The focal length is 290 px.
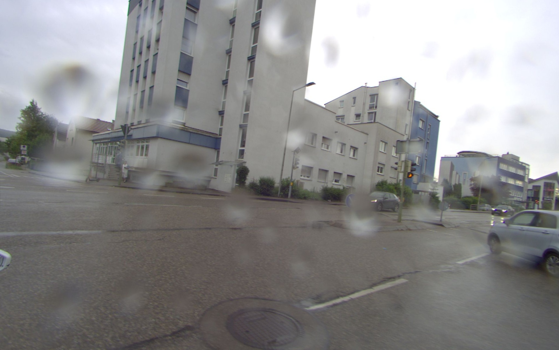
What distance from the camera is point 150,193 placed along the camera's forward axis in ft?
51.3

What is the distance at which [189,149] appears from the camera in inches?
987

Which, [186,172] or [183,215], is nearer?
[183,215]

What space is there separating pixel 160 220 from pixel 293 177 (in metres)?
19.1

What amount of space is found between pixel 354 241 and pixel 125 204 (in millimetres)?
7780

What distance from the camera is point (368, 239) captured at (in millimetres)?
9063

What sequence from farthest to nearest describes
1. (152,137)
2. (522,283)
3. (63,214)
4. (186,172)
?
1. (152,137)
2. (186,172)
3. (63,214)
4. (522,283)

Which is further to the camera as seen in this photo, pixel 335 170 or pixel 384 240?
pixel 335 170

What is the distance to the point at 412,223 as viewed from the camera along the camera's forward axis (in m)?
16.3

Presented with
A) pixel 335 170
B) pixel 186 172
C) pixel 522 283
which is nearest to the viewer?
pixel 522 283

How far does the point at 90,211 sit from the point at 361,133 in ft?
103

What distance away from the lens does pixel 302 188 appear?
23.3 metres

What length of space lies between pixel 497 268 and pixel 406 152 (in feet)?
27.9

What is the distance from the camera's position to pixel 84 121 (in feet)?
174

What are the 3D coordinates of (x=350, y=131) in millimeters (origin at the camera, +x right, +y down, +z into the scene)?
(7978, -5734, 33086)

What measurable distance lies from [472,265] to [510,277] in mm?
846

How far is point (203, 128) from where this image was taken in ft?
84.8

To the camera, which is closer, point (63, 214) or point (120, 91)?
point (63, 214)

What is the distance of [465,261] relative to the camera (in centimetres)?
769

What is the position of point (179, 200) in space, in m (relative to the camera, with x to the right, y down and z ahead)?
(-4.79, 0.79, 13.59)

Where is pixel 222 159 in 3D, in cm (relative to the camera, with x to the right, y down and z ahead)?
(-521, -201, 2562)

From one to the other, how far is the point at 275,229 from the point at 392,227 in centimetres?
596

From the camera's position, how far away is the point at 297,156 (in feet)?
87.8
